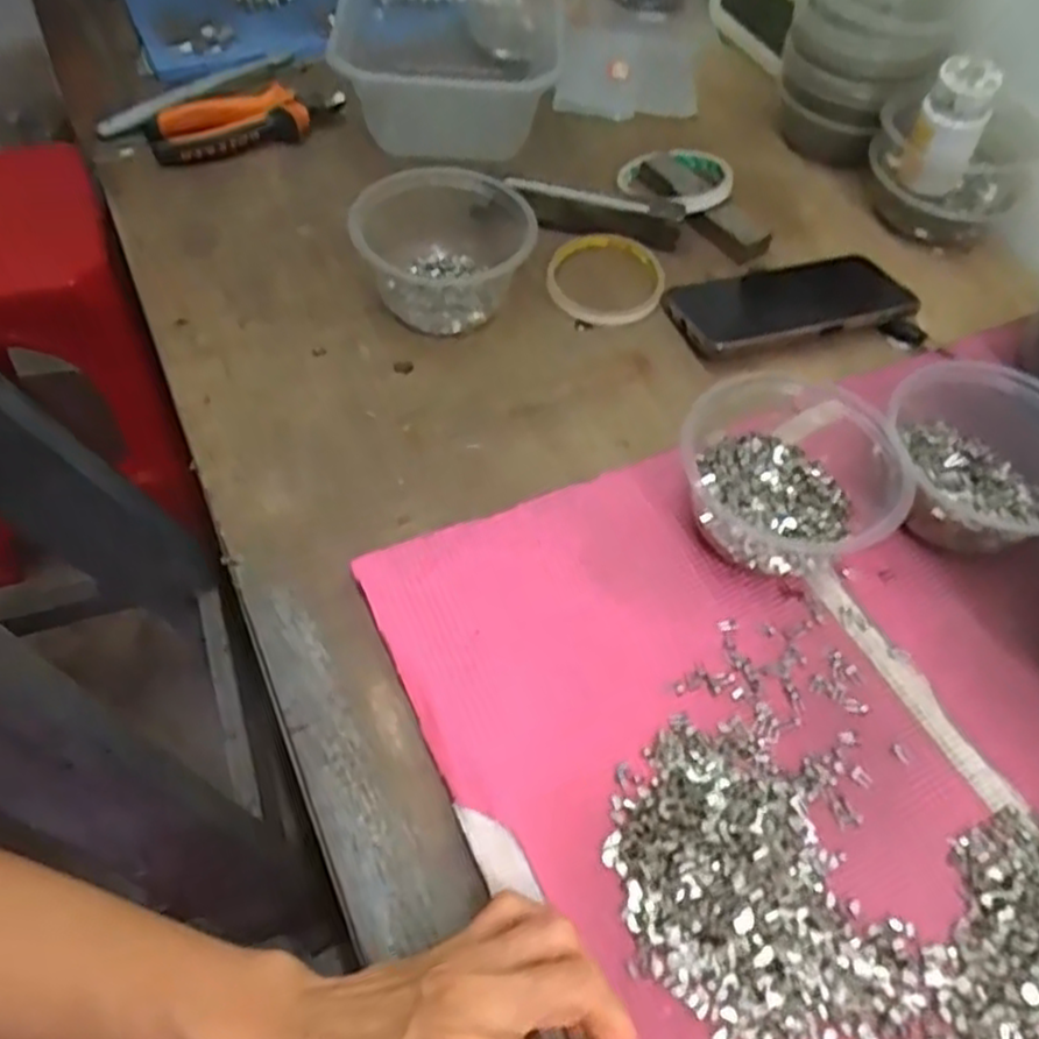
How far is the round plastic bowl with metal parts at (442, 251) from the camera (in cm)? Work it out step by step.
Edge pixels: (349, 236), (538, 236)
Actual span ≈ 12.5 cm
Apparent span = 538 − 349 = 189 px
Focal length ≈ 870 px
Depth = focal length × actual span / apparent span = 870 × 12.5 / 189 = 57.5 cm
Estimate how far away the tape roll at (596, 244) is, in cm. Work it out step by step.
Edge pixels: (545, 280), (665, 280)
Actual span ≈ 8.5 cm
Apparent span = 665 − 545 = 120 px
Depth = focal length × actual span / apparent span = 870 × 8.5 / 120 = 61.6 cm
